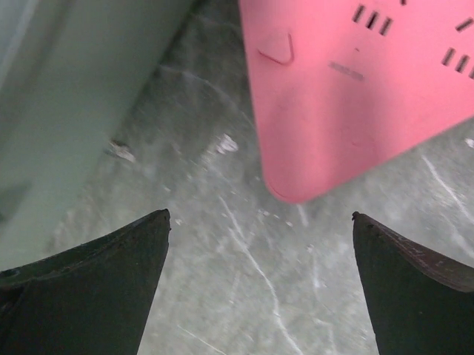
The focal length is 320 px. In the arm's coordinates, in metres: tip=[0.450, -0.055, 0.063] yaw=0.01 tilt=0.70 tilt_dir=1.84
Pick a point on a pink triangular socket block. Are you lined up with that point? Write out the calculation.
Pink triangular socket block: at (375, 81)
Going straight down, the gripper lands at: (280, 191)
Error right in the image ≈ 0.049 m
Error up in the image ≈ 0.062 m
Image right, in the arm's axes = (cos(yaw), sin(yaw)) = (cos(0.01), sin(0.01)) = (1.000, 0.010)
Image up, in the arm's axes = (-sin(yaw), cos(yaw)) = (-0.010, 1.000)
Move = error right × image right + error up × image up = 0.049 × (1.000, 0.010) + 0.062 × (-0.010, 1.000) = (0.048, 0.062) m
Goal = tip + move = (0.450, -0.055) + (0.048, 0.062) = (0.498, 0.007) m
Distance to move = √(0.048² + 0.062²) = 0.078 m
Lined up (within 0.02 m)? 0.078 ≥ 0.02, so no
